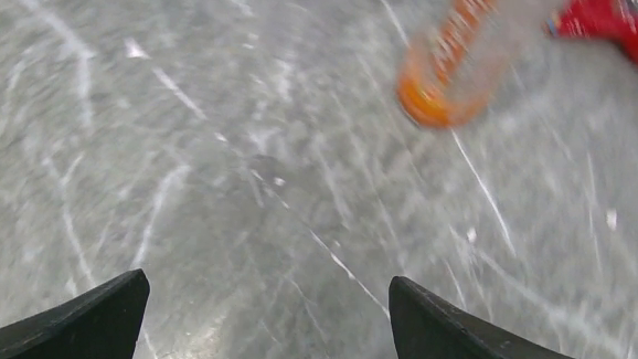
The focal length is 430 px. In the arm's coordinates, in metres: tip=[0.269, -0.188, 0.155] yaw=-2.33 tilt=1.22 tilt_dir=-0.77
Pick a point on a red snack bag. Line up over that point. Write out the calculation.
Red snack bag: at (605, 10)
Where the gripper would land: (270, 331)
Gap right in the picture ≈ 0.261 m
Gap up in the picture ≈ 0.252 m
Picture right, in the arm's axes = (cos(yaw), sin(yaw)) = (cos(-2.33), sin(-2.33)) = (-0.688, -0.725)
Picture up, in the arm's axes = (-sin(yaw), cos(yaw)) = (0.725, -0.688)
Move = gap right * picture right + gap up * picture up = 0.261 * (-0.688, -0.725) + 0.252 * (0.725, -0.688) = (0.003, -0.363) m
Target = tip + move = (0.269, -0.188) + (0.003, -0.363) = (0.272, -0.551) m
Length of the move = sqrt(0.003^2 + (-0.363)^2) = 0.363 m
Lined up before the move (within 0.02 m)? 0.363 >= 0.02, so no
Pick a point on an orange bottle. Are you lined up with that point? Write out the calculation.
Orange bottle: at (450, 64)
Where the gripper would land: (270, 331)
Gap right in the picture ≈ 0.107 m
Gap up in the picture ≈ 0.153 m
Picture right, in the arm's axes = (cos(yaw), sin(yaw)) = (cos(-2.33), sin(-2.33)) = (-0.688, -0.725)
Picture up, in the arm's axes = (-sin(yaw), cos(yaw)) = (0.725, -0.688)
Move = gap right * picture right + gap up * picture up = 0.107 * (-0.688, -0.725) + 0.153 * (0.725, -0.688) = (0.037, -0.183) m
Target = tip + move = (0.269, -0.188) + (0.037, -0.183) = (0.306, -0.371) m
Length of the move = sqrt(0.037^2 + (-0.183)^2) = 0.187 m
Lined up (within 0.02 m)? 0.187 >= 0.02, so no
